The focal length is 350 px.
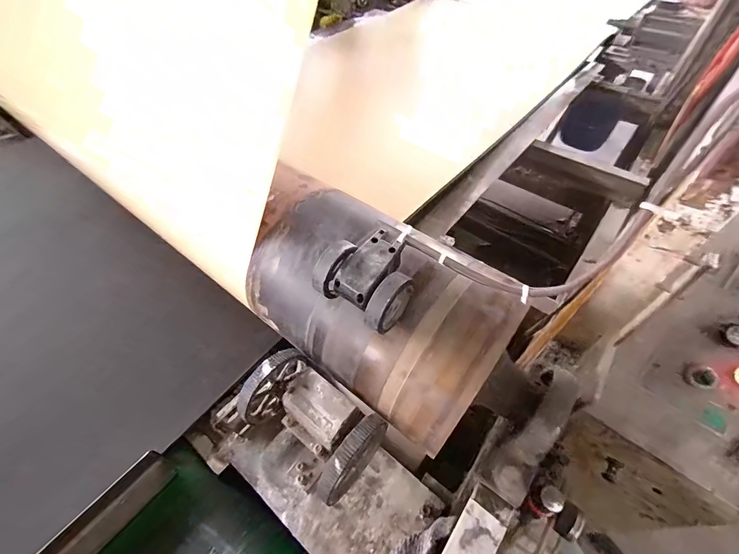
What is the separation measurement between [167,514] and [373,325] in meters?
0.41

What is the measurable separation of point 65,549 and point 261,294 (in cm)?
40.0

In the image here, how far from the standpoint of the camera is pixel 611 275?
40.6 centimetres

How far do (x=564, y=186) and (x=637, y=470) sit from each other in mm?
1723

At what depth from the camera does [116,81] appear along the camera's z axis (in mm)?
258

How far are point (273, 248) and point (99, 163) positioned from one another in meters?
0.19

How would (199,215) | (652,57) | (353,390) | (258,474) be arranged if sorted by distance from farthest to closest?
(652,57), (199,215), (258,474), (353,390)

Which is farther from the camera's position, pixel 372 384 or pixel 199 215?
pixel 199 215

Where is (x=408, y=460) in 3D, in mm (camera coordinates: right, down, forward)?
(59, 280, 527)

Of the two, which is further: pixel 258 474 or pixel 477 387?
pixel 258 474

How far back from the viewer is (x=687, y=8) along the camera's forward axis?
4.256ft

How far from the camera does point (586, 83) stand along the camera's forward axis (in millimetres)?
1355

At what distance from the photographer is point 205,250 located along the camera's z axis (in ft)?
2.10

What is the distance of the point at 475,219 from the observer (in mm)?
1680

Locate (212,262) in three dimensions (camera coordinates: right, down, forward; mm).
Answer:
(-306, -28, 676)

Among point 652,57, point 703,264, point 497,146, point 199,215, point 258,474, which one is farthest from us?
point 652,57

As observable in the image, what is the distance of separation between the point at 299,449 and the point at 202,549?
16.0 cm

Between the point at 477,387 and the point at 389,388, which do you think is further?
the point at 389,388

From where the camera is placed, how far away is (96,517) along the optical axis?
0.46 m

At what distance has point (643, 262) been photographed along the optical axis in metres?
0.38

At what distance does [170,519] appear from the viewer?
46.2cm

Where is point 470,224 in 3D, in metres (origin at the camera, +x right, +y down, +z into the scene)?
(0.494, -0.257, 1.689)

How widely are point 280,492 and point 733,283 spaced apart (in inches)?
26.80
